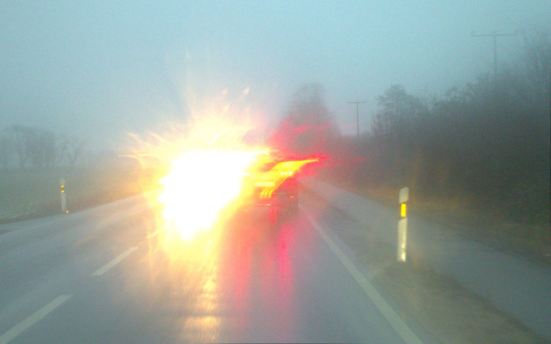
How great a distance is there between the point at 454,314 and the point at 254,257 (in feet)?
46.0

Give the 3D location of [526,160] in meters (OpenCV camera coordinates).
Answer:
(6.55, -0.19, 25.48)

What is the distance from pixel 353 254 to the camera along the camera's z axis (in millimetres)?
15333

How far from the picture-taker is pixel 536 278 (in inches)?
548

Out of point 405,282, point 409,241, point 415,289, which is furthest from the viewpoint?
point 409,241

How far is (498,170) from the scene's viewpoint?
1056 inches

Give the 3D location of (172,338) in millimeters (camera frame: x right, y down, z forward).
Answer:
(-853, 1415, 8246)

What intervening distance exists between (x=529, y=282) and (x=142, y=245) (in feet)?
21.5

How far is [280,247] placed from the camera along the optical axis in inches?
959

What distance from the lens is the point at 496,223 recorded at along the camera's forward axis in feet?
82.1

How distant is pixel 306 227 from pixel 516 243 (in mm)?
6313

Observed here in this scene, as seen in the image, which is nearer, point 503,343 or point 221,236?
point 503,343

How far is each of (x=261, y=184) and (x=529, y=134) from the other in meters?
7.32

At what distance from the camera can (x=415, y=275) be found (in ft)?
45.9

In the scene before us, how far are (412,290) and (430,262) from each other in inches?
126

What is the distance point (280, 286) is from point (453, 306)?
538 inches

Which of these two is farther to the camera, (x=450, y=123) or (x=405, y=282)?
(x=450, y=123)

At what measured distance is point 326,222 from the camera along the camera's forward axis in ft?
76.2

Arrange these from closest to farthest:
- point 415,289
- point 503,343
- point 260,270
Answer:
point 503,343
point 415,289
point 260,270

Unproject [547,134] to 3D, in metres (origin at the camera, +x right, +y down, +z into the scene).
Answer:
(7.38, -0.91, 26.51)

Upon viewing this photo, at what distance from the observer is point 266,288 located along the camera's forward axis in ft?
79.6

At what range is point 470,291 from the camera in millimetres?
11789

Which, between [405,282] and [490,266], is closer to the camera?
[405,282]
